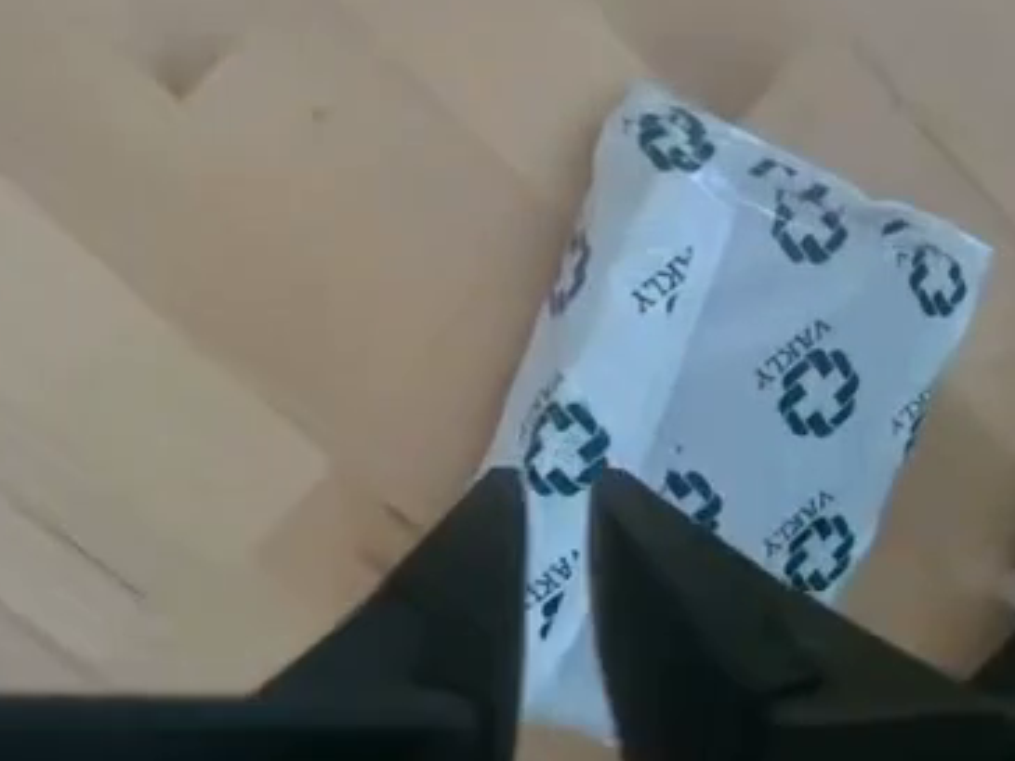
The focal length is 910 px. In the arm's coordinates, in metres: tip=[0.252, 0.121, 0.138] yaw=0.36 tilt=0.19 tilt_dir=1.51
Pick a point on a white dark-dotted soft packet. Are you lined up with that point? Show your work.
White dark-dotted soft packet: pixel (748, 400)
Spot straight below the gripper: (463, 323)
Error right in the picture ≈ 0.067 m
Error up in the picture ≈ -0.013 m
Picture right, in the arm's axes = (cos(yaw), sin(yaw)) = (cos(0.36), sin(0.36)) = (0.936, 0.352)
Picture up, in the arm's axes = (-sin(yaw), cos(yaw)) = (-0.352, 0.936)
Move = error right × picture right + error up × picture up = 0.067 × (0.936, 0.352) + (-0.013) × (-0.352, 0.936) = (0.067, 0.011) m
Goal = tip + move = (0.252, 0.121) + (0.067, 0.011) = (0.319, 0.132) m
Distance to move = √(0.067² + 0.011²) = 0.068 m
Lined up (within 0.02 m)? 0.068 ≥ 0.02, so no
